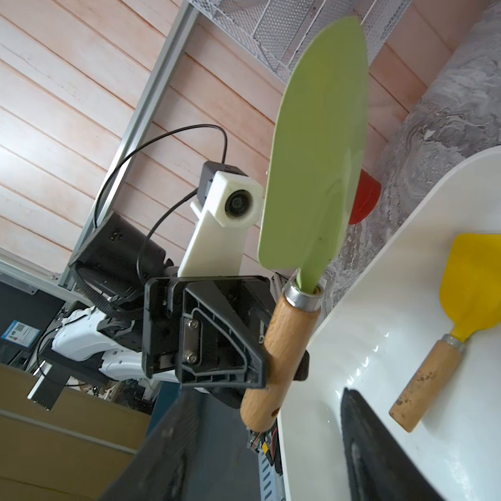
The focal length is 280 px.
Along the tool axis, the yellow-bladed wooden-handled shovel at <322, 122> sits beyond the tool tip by 5 cm.
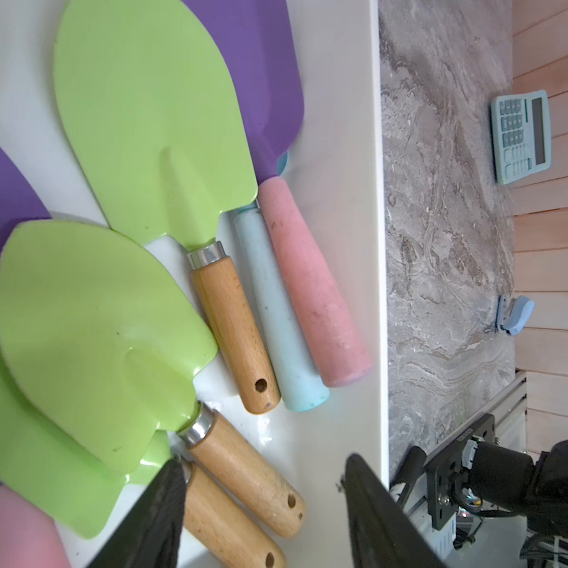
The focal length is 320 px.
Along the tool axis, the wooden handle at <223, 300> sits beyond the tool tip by 7 cm.
